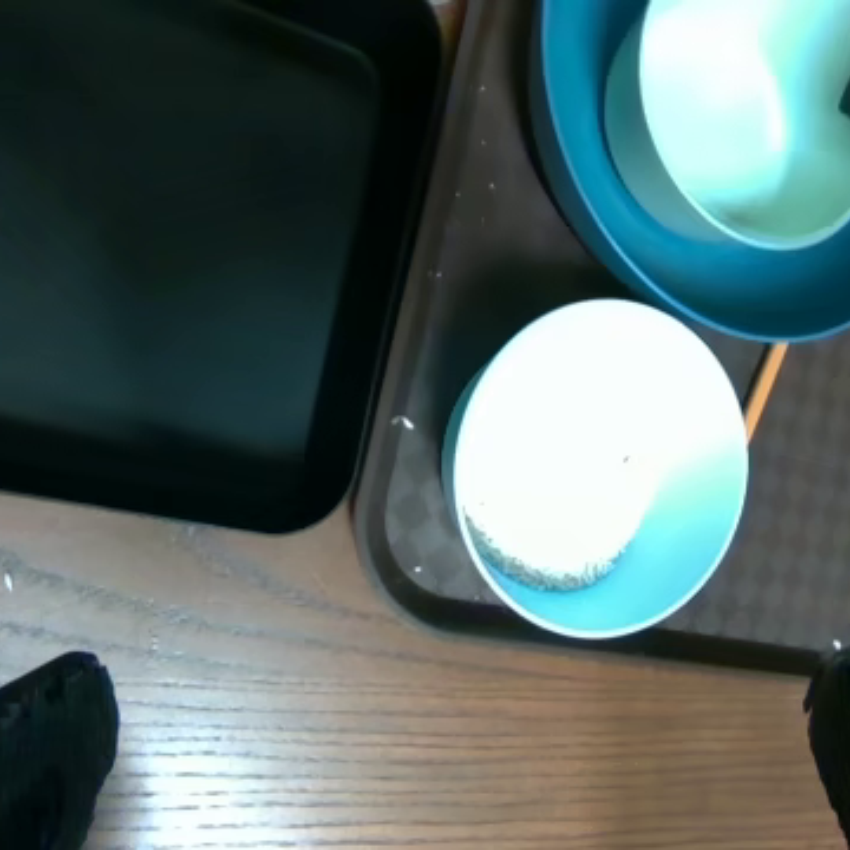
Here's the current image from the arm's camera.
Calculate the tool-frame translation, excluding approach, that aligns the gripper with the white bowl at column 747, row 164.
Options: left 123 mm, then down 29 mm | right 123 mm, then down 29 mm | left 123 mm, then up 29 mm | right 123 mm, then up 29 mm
right 123 mm, then up 29 mm
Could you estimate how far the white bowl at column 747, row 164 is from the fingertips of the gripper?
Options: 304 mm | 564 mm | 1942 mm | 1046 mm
304 mm
